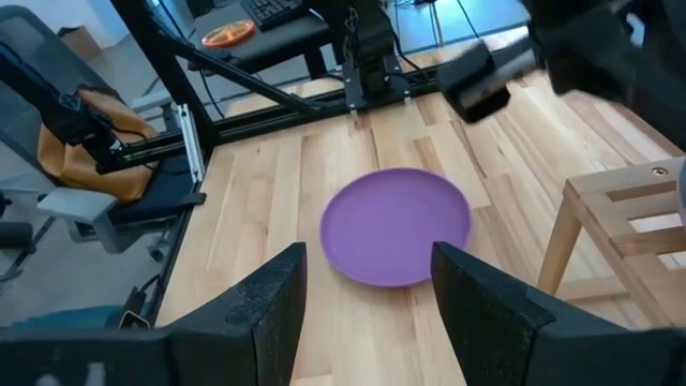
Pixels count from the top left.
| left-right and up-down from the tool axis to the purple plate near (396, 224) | right 65 mm; down 148 mm |
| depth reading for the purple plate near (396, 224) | 476 mm |
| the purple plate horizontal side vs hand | right |
